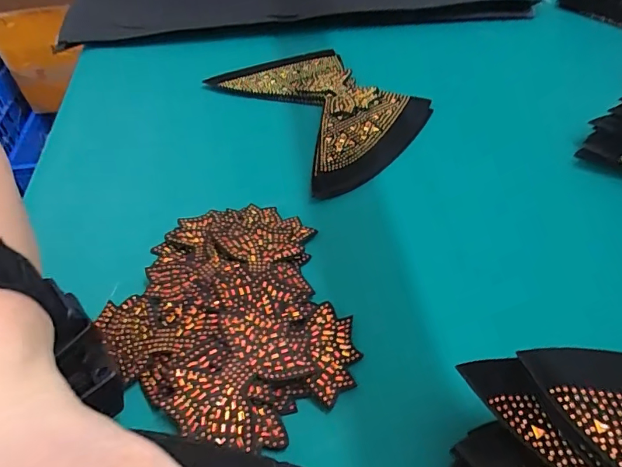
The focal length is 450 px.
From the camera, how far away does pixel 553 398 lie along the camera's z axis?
0.616ft

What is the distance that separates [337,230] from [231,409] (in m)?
0.181

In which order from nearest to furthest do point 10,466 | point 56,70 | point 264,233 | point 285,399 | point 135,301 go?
1. point 10,466
2. point 285,399
3. point 135,301
4. point 264,233
5. point 56,70

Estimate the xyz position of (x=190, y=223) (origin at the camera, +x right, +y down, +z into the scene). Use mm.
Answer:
(-89, -7, 335)

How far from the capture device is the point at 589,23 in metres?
0.532

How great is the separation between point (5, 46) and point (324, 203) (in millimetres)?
1350

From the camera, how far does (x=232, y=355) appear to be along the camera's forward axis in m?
0.256

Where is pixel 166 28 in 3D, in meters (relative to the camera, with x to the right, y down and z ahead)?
(-0.174, -0.246, 0.546)

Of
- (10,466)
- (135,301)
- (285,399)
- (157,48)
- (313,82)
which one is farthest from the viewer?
(157,48)

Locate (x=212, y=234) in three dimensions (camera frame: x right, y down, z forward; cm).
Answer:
(-6.9, 0.1, 31.6)

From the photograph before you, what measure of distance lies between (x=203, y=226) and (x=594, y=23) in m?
0.515

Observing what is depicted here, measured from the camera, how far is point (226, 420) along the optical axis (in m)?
0.236

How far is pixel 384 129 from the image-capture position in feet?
1.357

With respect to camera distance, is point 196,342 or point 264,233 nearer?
point 196,342

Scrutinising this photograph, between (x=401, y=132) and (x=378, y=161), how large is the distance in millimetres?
48

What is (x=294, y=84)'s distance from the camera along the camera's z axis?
0.467m

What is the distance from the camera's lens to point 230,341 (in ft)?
0.856

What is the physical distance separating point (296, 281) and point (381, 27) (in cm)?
39.5

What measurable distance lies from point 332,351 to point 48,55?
141.2 cm

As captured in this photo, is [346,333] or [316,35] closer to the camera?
[346,333]

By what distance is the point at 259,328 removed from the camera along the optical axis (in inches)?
10.39

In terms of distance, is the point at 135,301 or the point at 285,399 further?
the point at 135,301

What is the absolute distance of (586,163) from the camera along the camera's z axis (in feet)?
1.239
